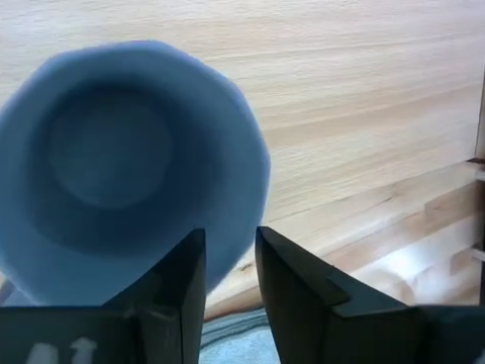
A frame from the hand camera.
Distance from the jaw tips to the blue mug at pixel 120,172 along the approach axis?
7.0 cm
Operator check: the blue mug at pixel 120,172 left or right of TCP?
left
